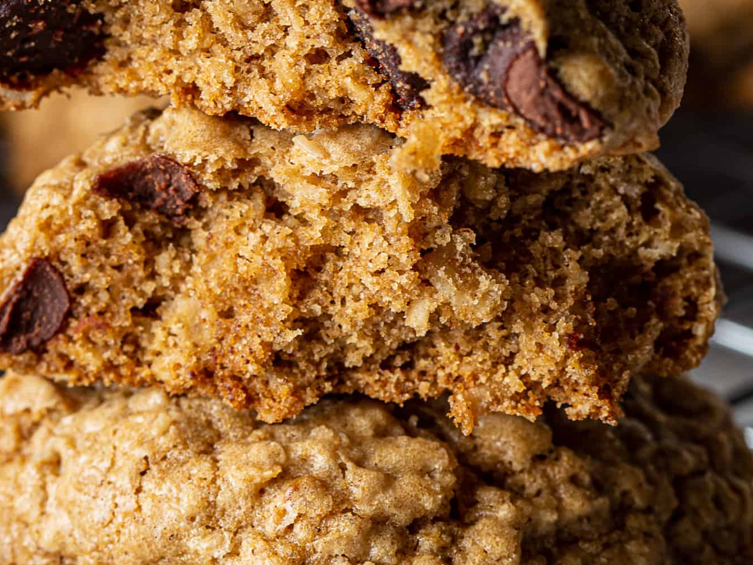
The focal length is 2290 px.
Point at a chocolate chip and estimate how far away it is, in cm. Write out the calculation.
Position in the image: (515, 76)
Opposite edges: (450, 26), (594, 139)
Size in pixels = √((594 - 450)² + (139 - 26)²) = 183 px
True size ≈ 1.4 cm
Distance from the camera = focal length · true size / size in pixels = 2290 · 1.4 / 183 = 17.5 cm
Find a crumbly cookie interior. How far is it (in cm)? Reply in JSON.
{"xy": [342, 270], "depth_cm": 20.2}
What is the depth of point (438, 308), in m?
0.201
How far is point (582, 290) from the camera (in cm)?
20.4
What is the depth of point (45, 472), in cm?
21.5
